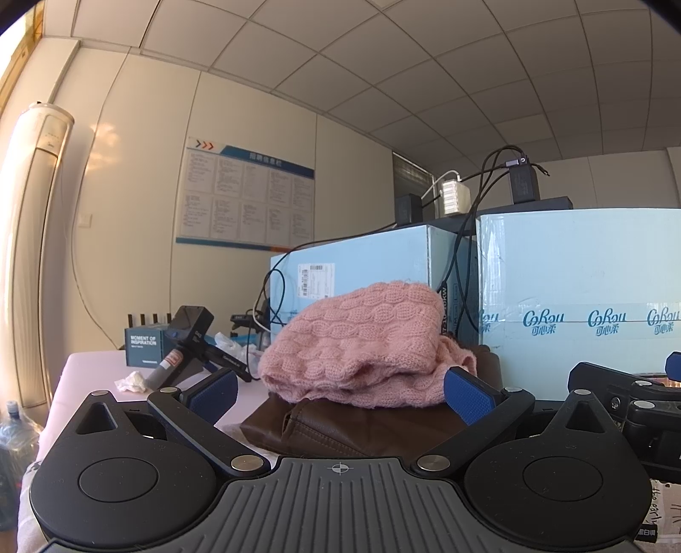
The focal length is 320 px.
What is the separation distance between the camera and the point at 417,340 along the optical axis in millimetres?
277

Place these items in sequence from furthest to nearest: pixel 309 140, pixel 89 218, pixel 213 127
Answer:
pixel 309 140 > pixel 213 127 > pixel 89 218

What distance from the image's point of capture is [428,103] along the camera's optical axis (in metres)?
2.454

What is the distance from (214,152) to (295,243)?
0.983 metres

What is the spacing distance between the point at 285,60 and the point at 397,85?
94.5 centimetres

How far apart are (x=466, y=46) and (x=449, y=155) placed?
1952mm

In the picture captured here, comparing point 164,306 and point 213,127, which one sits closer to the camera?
point 164,306

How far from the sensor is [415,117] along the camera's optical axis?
2.742 metres

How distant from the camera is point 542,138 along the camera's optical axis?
2.704 metres

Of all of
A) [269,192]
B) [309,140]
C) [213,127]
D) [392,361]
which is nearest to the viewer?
[392,361]

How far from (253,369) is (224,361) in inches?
5.23

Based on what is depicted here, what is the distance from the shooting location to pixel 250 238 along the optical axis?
2.265 m

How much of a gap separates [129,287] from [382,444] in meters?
1.954

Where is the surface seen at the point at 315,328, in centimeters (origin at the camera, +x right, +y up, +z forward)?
(-3.0, -4.0, 36.0)

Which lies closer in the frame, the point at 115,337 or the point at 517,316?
the point at 517,316

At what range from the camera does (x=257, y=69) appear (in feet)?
6.443

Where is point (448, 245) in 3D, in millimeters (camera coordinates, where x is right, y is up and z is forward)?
(163, 73, 462)

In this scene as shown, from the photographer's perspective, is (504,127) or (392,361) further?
(504,127)

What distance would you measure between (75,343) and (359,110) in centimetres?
296.6

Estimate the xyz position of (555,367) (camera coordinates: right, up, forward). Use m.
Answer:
(0.260, -0.090, 0.315)

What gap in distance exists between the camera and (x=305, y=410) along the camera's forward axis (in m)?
0.251

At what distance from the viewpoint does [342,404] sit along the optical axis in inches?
11.48

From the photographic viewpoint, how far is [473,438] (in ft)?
0.222
